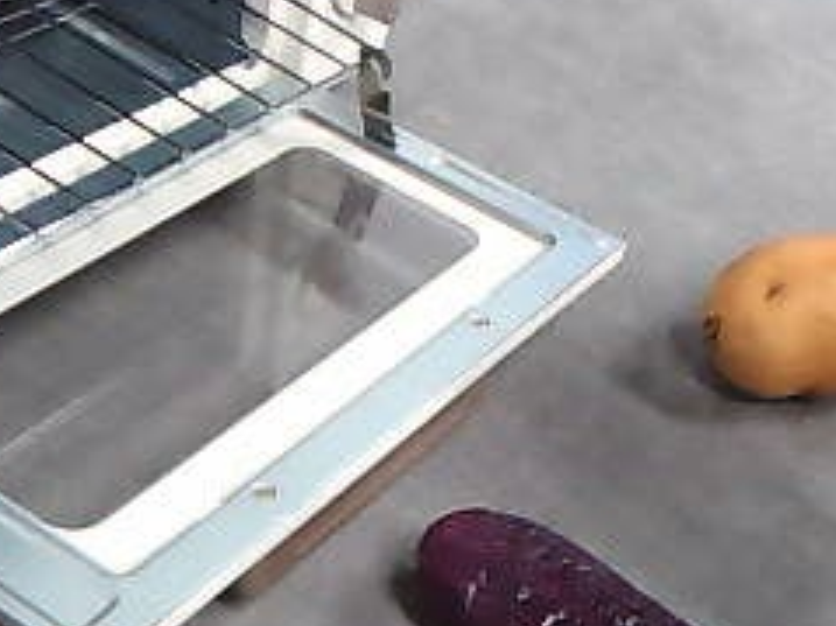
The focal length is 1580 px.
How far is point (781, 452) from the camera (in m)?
0.604
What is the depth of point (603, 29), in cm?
81.8
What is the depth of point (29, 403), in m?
0.535
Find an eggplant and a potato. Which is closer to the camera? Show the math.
Eggplant: at (522, 603), depth ≈ 48.2 cm
Potato: at (820, 330), depth ≈ 59.3 cm
Compare the depths: 48.2 < 59.3
Answer: eggplant
